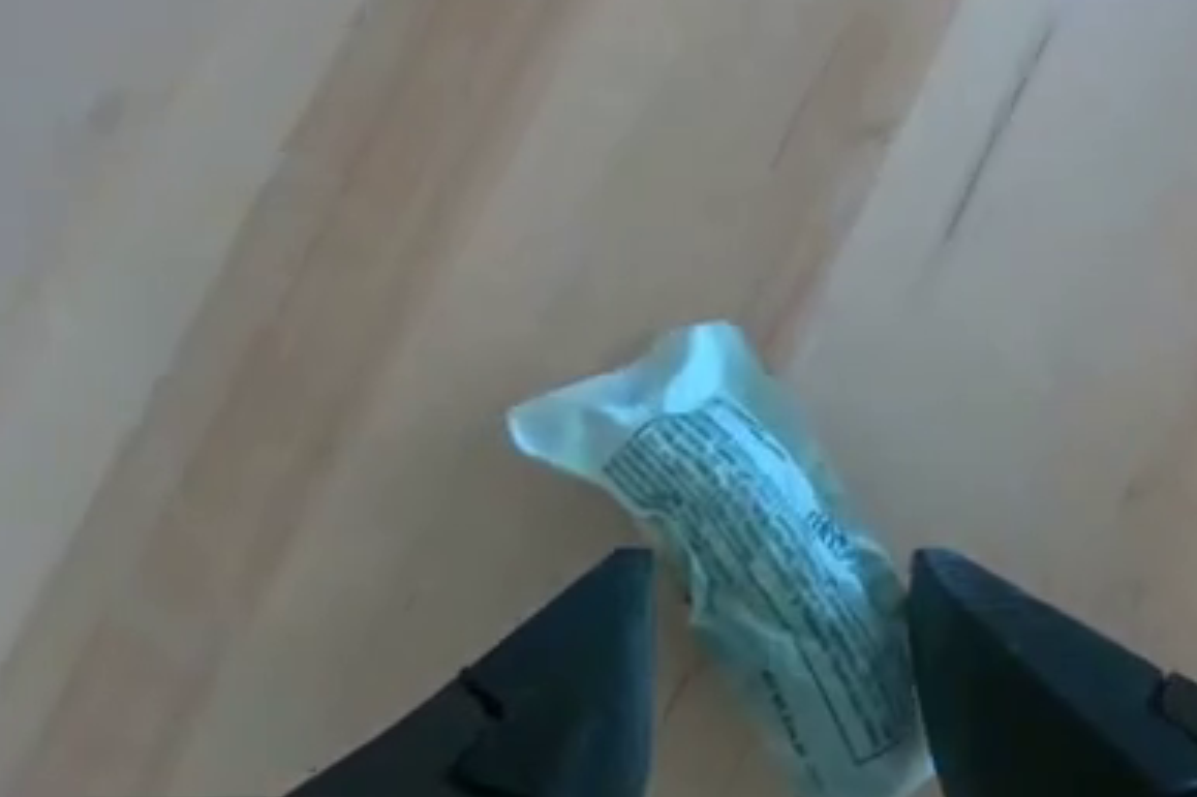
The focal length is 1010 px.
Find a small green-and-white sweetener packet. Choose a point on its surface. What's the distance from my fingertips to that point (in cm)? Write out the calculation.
Where the fingertips would meet: pixel (805, 607), depth ≈ 10.9 cm
Small green-and-white sweetener packet: pixel (674, 432), depth ≈ 10.5 cm
Ahead = object depth − fingertip depth = 10.5 − 10.9 = -0.4 cm
Right of the fingertips ≈ -1.4 cm
Down from the fingertips ≈ -1.9 cm
Straight-line distance = √(ahead² + right² + down²) = √((-0.4)² + (-1.4)² + (-1.9)²) = 2.4 cm
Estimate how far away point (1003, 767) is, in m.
0.080
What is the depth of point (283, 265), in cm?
12.6
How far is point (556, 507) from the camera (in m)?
0.117
